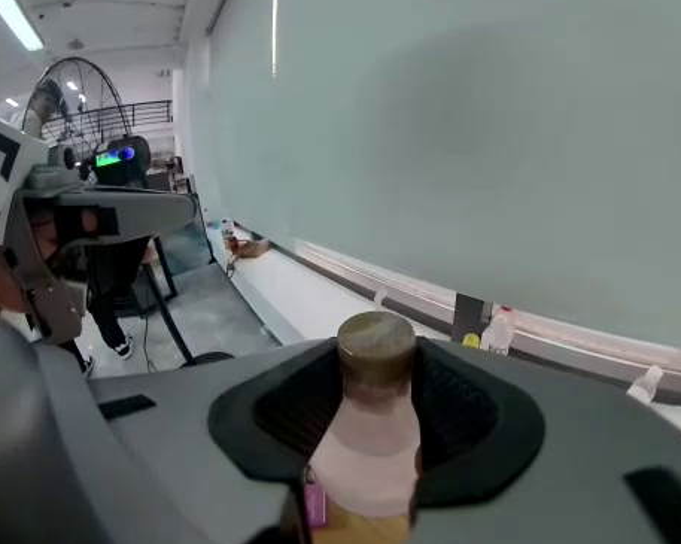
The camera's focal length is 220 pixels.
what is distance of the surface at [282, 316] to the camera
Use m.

0.93 meters or so.

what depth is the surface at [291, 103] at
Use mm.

Approximately 739 millimeters.

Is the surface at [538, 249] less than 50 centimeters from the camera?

Yes

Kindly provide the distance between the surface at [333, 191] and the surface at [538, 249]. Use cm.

Roughly 61 centimeters.

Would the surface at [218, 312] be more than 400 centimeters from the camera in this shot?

No

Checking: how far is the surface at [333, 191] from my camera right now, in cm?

I'd estimate 72 centimeters.

